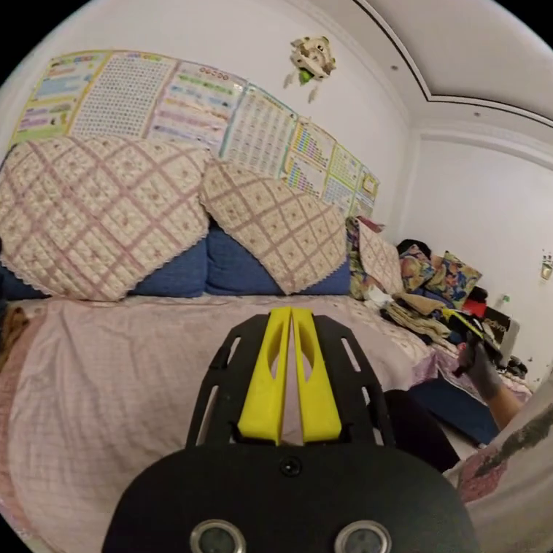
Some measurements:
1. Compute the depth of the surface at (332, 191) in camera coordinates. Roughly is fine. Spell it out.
seven feet
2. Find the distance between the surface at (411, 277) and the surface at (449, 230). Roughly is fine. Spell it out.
three feet
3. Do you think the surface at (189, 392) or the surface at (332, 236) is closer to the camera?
the surface at (189, 392)
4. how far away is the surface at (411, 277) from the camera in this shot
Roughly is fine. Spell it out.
eight feet
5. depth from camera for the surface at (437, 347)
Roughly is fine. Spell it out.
four feet
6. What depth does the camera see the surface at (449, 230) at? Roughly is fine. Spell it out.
eight feet
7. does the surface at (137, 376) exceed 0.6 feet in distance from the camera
yep
